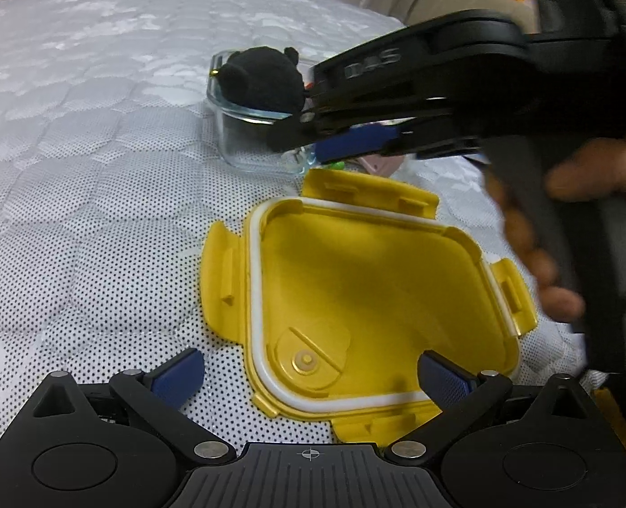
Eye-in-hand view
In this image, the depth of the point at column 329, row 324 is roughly 17.4 cm.
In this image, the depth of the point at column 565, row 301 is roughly 10.7 cm.
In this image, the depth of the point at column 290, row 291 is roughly 18.1 cm.
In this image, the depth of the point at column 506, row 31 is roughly 7.4 cm.
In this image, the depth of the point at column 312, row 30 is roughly 56.7 cm.
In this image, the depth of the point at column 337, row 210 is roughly 22.7 cm.
